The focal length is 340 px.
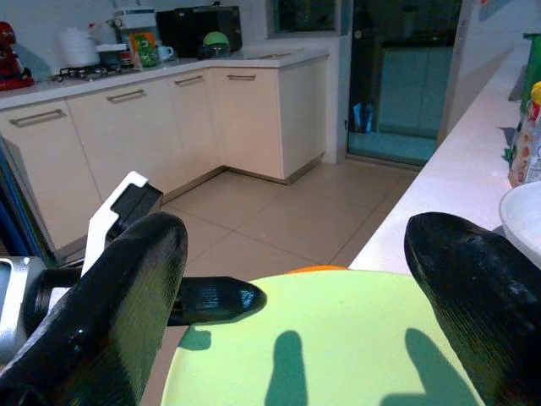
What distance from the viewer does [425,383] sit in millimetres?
161

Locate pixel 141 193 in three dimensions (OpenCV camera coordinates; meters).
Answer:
(-0.080, -0.002, 0.219)

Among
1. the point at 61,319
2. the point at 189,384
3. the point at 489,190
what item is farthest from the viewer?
the point at 489,190

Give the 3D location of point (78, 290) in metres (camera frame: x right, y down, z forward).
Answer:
(-0.036, 0.018, 0.064)

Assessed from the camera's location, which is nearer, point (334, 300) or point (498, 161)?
point (334, 300)

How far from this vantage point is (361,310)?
204 mm

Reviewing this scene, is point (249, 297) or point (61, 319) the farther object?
point (249, 297)

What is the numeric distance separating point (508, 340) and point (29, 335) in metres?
0.224

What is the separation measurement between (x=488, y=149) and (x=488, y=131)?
0.091 meters

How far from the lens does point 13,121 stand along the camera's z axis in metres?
1.270

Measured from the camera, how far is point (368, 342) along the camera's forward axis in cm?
18.8

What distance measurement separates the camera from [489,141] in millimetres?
545

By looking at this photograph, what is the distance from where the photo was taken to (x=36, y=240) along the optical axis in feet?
4.525

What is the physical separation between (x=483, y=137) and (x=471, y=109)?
0.623ft

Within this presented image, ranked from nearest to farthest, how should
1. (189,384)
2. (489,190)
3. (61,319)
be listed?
(61,319) → (189,384) → (489,190)

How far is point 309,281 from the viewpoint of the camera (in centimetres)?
21.9

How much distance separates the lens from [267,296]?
0.716ft

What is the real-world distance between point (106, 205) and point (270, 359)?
0.453 feet

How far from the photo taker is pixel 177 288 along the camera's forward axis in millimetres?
97

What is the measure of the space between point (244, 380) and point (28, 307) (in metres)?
0.128

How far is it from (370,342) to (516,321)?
0.142 meters

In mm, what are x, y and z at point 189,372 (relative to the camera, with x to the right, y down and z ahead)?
(-41, 94, 181)
